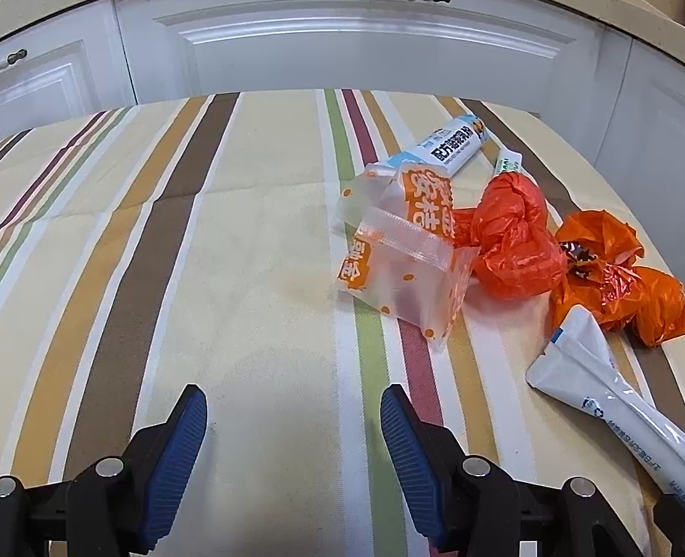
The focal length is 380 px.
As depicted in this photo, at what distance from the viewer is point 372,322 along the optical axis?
175 mm

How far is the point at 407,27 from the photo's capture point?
17.95 inches

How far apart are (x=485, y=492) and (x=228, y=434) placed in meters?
0.102

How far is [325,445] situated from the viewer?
13.4 centimetres

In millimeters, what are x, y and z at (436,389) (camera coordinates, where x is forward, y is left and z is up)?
(152, -40, -46)

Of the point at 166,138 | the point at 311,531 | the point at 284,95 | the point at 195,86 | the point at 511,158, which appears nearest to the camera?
the point at 311,531

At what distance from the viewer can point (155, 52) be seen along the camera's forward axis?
407 mm

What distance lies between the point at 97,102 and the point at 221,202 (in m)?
0.381

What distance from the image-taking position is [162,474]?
72mm

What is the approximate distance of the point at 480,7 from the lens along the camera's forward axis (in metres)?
0.437

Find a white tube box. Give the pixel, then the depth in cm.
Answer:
[448, 146], 26.0 cm

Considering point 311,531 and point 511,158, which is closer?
point 311,531

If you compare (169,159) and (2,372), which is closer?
(2,372)

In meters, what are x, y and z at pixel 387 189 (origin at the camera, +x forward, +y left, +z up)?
(0.191, -0.024, 0.045)

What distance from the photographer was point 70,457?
0.381 feet

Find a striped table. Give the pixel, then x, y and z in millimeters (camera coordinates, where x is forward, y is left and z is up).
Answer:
[108,283], at (184, 130, -2)

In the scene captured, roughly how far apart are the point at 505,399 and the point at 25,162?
482 mm

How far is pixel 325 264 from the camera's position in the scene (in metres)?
0.200
